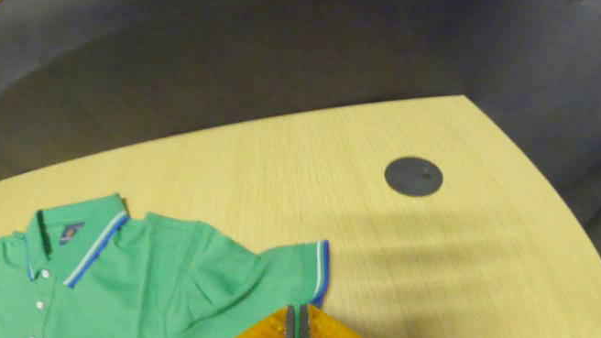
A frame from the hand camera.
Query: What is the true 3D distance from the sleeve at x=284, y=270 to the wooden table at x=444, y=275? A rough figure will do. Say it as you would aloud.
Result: One hundred twenty-one millimetres.
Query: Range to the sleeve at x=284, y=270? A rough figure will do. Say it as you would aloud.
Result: Two hundred three millimetres.
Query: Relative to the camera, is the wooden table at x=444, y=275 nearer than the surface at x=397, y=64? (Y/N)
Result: Y.
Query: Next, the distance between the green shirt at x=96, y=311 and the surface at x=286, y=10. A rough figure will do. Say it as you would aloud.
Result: Three hundred sixty-two millimetres.
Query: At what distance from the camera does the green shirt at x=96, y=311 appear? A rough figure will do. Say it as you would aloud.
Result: One hundred seventy-seven millimetres.
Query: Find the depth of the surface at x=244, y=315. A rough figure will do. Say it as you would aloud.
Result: One hundred seventy-seven millimetres.
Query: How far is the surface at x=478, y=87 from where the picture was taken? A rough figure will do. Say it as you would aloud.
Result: Three hundred fifty-one millimetres.
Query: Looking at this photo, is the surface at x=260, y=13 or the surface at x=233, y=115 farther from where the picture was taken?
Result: The surface at x=233, y=115.
